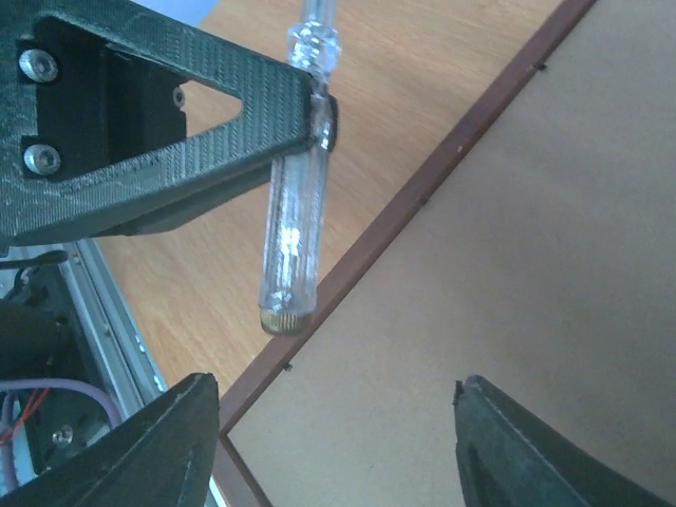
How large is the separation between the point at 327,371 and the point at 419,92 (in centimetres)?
21.2

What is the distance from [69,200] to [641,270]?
0.239 metres

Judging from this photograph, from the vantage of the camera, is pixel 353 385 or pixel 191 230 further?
pixel 191 230

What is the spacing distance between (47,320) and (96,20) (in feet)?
1.088

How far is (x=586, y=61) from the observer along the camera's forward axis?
263 mm

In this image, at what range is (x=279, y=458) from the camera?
0.788 feet

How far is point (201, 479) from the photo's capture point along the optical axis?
0.275 feet

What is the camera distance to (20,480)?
1.009 ft

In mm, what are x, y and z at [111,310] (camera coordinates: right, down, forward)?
(-190, 51, 352)

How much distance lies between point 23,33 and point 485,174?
23.5 centimetres

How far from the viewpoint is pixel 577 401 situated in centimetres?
19.2

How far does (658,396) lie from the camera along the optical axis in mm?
181

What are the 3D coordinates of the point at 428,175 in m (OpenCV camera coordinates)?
(0.062, -0.050, 0.276)

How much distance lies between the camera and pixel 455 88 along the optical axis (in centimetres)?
29.9

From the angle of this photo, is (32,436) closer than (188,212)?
No

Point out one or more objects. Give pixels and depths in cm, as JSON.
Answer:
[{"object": "rail", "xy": [391, 218], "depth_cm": 27.6}, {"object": "screwdriver", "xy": [290, 243], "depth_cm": 9.9}, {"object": "board", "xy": [528, 243], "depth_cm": 23.0}]

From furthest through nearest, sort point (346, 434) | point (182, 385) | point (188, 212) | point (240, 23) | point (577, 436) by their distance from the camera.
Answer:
point (240, 23) > point (346, 434) > point (577, 436) > point (188, 212) > point (182, 385)

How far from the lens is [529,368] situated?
0.206 meters
